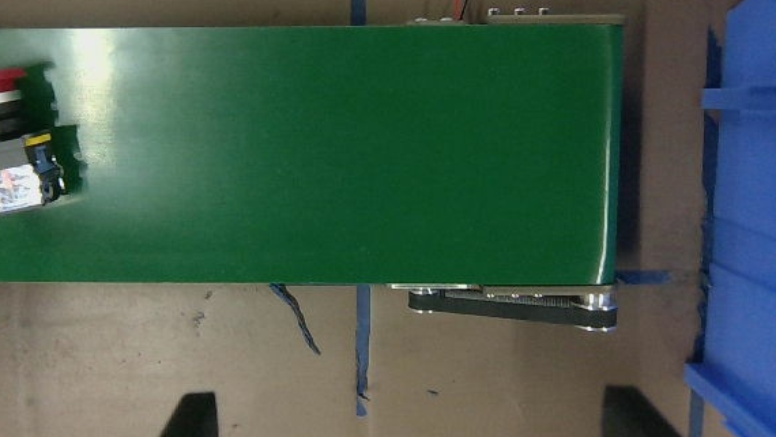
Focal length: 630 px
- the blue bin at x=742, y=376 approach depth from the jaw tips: 22 centimetres
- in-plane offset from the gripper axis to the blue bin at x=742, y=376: 22 centimetres right, 9 centimetres down
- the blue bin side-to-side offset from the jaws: 22 centimetres right
